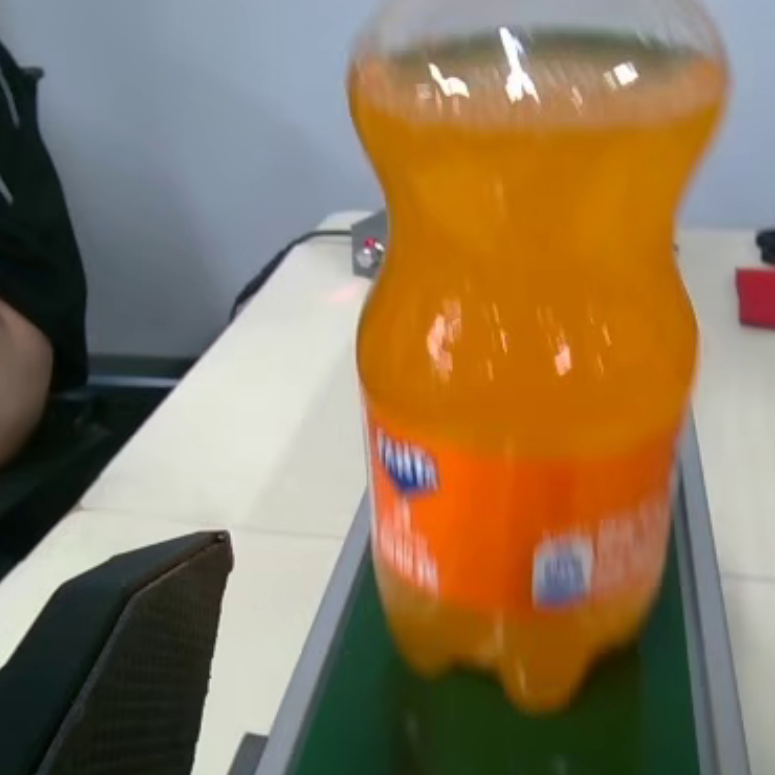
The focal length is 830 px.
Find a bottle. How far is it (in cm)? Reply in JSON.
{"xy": [541, 390], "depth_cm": 14.2}
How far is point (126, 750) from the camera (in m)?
0.069
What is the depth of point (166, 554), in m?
0.089
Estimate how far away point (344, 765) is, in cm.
16.5
